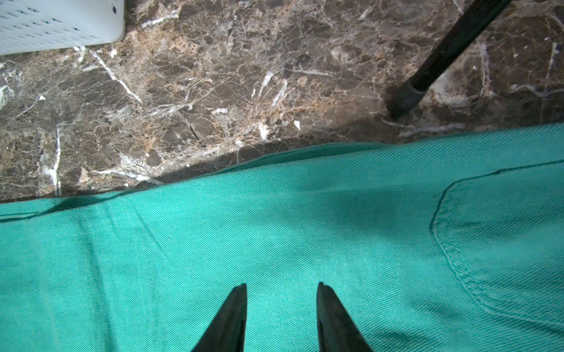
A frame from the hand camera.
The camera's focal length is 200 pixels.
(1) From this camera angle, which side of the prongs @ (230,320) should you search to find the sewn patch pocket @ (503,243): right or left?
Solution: right
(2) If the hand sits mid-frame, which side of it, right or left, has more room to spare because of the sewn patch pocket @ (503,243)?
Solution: left
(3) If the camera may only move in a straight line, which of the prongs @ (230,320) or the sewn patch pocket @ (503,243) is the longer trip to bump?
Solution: the sewn patch pocket
